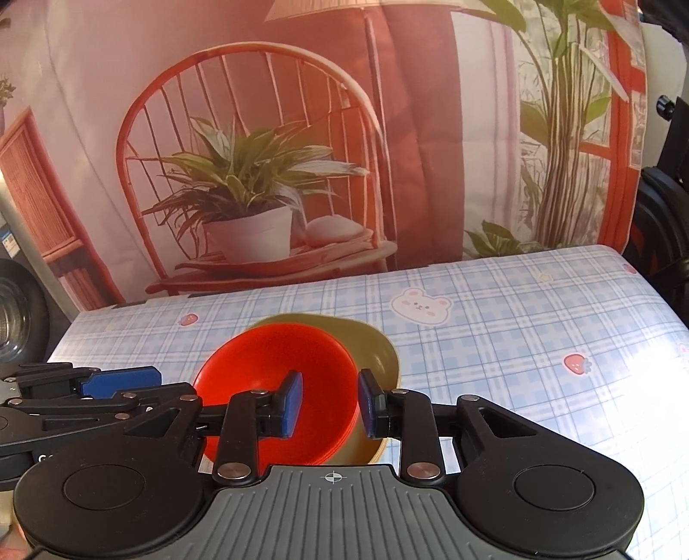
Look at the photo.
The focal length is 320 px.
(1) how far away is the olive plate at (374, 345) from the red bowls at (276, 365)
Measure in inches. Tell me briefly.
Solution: distance from the red bowls at (276, 365) to the olive plate at (374, 345) is roughly 3.4 in
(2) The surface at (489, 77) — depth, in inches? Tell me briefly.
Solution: The camera sees the surface at (489, 77) at a depth of 12.4 in.
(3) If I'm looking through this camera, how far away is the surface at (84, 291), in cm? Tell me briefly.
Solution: From the lens, the surface at (84, 291) is about 55.9 cm away.
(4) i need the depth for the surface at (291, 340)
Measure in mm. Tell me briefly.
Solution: Relative to the camera, the surface at (291, 340) sits at a depth of 208 mm.
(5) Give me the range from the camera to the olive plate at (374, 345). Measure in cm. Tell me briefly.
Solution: Along the camera's viewing axis, the olive plate at (374, 345) is 26.1 cm out.
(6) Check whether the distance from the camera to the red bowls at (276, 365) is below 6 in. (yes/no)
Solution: No
